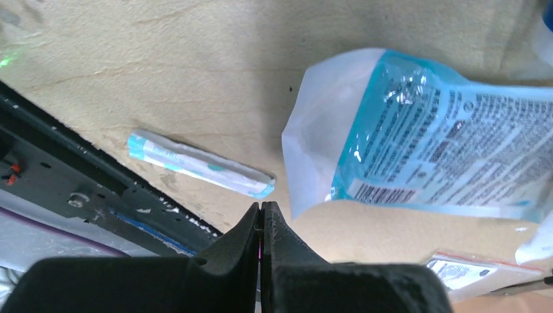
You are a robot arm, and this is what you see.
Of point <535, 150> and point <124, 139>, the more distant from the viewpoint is point <124, 139>.
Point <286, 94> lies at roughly 11.8 centimeters from the camera.
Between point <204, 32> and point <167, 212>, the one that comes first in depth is point <204, 32>.
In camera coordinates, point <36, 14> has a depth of 10.4 centimeters.
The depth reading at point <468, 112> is 8.9 centimeters.
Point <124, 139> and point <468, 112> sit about 16.8 centimeters from each other.
